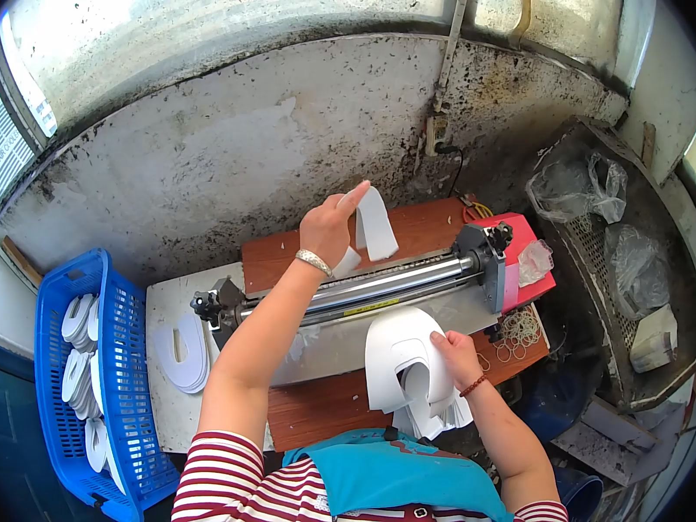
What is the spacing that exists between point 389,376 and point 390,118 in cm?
62.7

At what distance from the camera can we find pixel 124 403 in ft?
1.56

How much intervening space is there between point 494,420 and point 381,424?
1.049ft

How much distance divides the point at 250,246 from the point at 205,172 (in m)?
0.27

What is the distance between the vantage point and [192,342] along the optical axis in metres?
0.63

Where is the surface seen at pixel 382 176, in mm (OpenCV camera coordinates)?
(115, -280, 855)

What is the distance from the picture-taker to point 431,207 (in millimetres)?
846

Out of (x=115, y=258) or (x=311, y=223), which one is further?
(x=115, y=258)

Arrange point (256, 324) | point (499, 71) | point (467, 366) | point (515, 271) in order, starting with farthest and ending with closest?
point (499, 71), point (515, 271), point (467, 366), point (256, 324)

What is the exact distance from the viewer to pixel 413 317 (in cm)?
46.8

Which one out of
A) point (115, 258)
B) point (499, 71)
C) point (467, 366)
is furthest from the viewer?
point (115, 258)

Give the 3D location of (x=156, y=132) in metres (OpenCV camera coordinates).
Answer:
(-0.445, -0.300, 0.450)

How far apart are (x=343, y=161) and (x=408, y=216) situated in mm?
263

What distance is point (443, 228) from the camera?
804 mm

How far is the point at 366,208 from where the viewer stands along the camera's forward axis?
1.616ft

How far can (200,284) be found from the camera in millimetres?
721

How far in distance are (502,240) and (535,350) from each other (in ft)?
1.52

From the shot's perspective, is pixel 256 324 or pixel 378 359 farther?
pixel 378 359

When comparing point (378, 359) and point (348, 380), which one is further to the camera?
point (348, 380)

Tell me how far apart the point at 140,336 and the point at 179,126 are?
0.63m

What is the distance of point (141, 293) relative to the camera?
71.8 centimetres

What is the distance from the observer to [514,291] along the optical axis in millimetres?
479

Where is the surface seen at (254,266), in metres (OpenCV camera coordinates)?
(-0.271, 0.016, 0.745)
